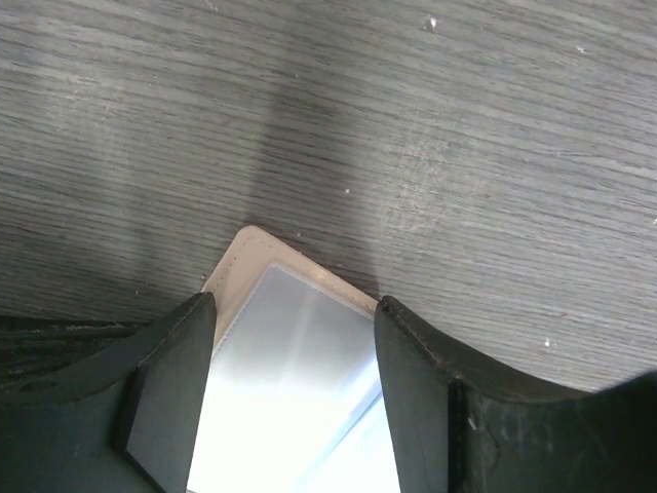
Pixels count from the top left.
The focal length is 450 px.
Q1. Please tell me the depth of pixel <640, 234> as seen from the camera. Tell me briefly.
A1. Estimated at 16.2 cm.

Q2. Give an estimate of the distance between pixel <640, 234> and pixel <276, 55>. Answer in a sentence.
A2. I get 13.8 cm.

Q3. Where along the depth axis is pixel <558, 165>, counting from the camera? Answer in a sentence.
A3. I'd estimate 14.9 cm.

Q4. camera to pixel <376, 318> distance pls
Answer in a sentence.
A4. Its depth is about 14.6 cm.

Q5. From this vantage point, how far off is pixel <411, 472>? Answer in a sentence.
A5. Pixel <411, 472> sits about 10.3 cm away.

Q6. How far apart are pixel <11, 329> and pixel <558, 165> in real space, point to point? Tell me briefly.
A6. roughly 17.3 cm

